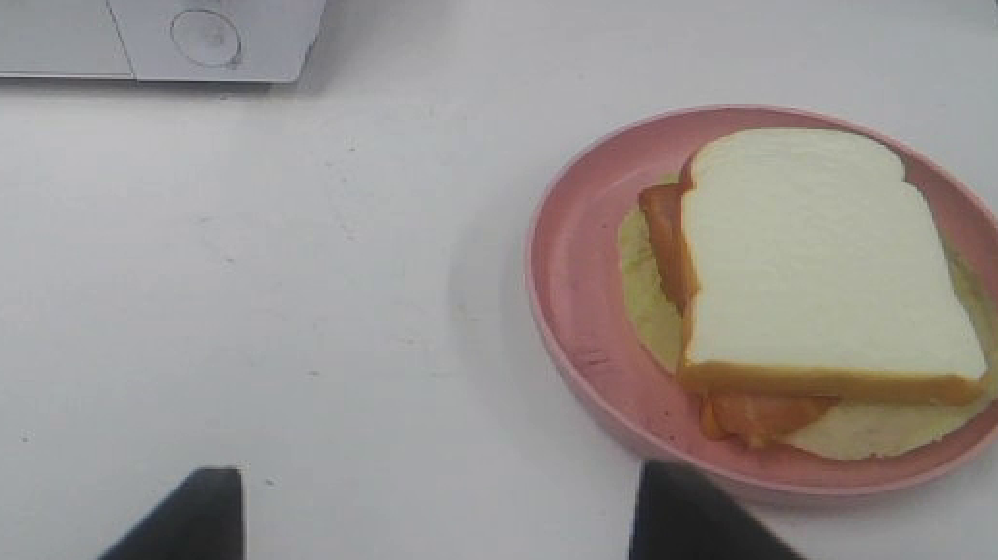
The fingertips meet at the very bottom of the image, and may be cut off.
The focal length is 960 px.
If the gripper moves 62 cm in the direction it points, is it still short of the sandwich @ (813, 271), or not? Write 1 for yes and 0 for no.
0
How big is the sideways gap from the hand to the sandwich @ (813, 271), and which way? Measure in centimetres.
Right: 15.3 cm.
